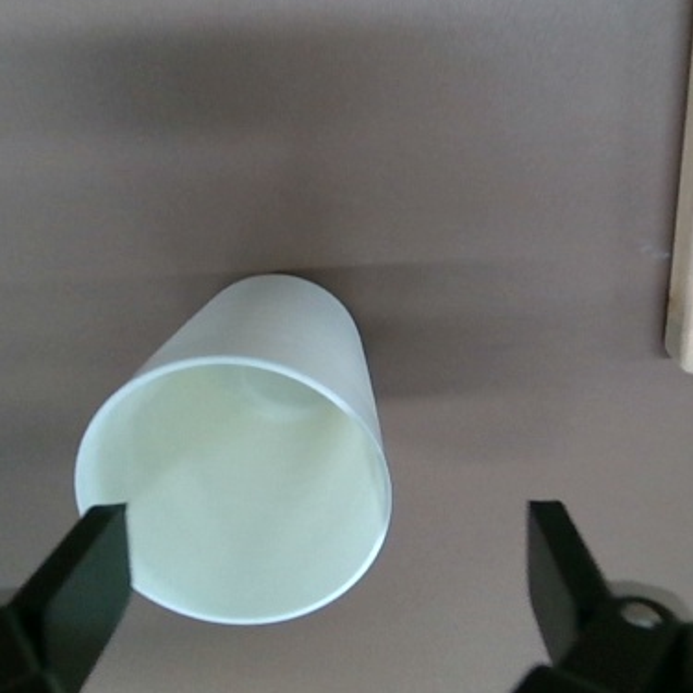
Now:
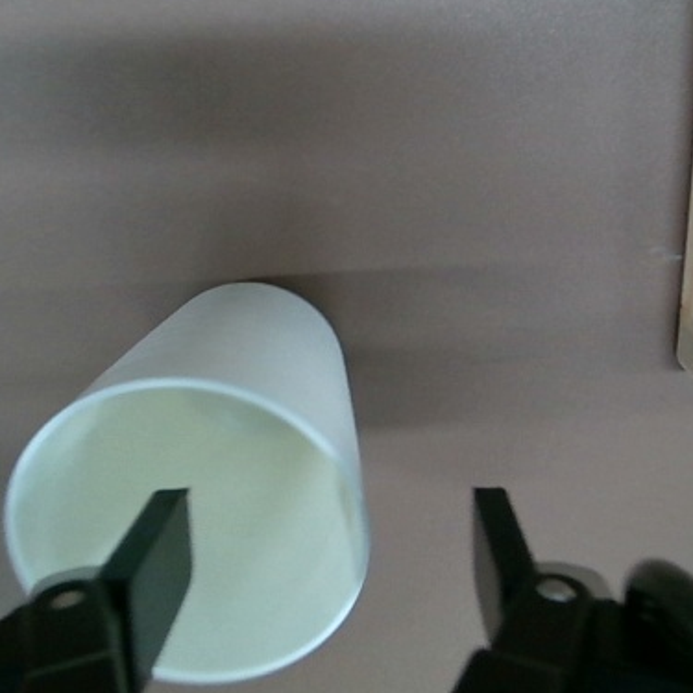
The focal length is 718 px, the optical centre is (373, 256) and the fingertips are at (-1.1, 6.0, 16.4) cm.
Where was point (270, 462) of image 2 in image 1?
[299, 436]
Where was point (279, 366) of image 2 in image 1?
[310, 350]
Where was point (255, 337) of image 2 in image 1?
[287, 323]
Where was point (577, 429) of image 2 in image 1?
[575, 410]
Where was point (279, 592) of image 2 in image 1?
[310, 546]
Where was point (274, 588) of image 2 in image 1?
[305, 544]
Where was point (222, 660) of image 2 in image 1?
[257, 608]
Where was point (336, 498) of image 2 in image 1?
[363, 464]
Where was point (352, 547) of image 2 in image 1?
[377, 505]
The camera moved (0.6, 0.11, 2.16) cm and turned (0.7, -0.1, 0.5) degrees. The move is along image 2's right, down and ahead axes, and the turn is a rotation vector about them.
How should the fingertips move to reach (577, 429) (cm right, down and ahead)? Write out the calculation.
Match in image 1: (575, 410)
Lens distortion: small, but the parallax is too slight for a reliable depth
Depth ≈ 22.8 cm
Right of the camera = (x - centre x) · depth / focal length = (577 - 373) · 22.8 / 718 = 6.5 cm
Down from the camera = (y - centre y) · depth / focal length = (429 - 256) · 22.8 / 718 = 5.5 cm
Offset = (right, down, depth) - fingertips = (6.5, 5.5, 22.8) - (-1.1, 6.0, 16.4) = (7.6, -0.5, 6.4) cm
Is that point where the fingertips would close? no
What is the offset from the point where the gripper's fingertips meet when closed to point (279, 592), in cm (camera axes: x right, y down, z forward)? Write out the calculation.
Match in image 1: (310, 546)
Lens distortion: small
Corrected for the turn = (310, 546) rotated by (-0.7, 0.1, -0.5) degrees = (314, 557)
Parallax in x = 314 - 279 = 35 px
Pixels from centre = 314 - 373 = -59 px
Depth = (focal length · move right - pixels from centre · move ahead) / parallax = (718 · 0.6 - (-59) · 2.16) / 35 = (430.8 - (-127.44)) / 35 = 558.24 / 35 = 15.9 cm
Right of the camera = (x - centre x) · depth / focal length = (279 - 373) · 15.9 / 718 = -2.1 cm
Down from the camera = (y - centre y) · depth / focal length = (592 - 256) · 15.9 / 718 = 7.4 cm
Offset = (right, down, depth) - fingertips = (-2.1, 7.4, 15.9) - (-1.1, 6.0, 16.4) = (-1.0, 1.4, -0.5) cm
Is that point where the fingertips would close? maybe
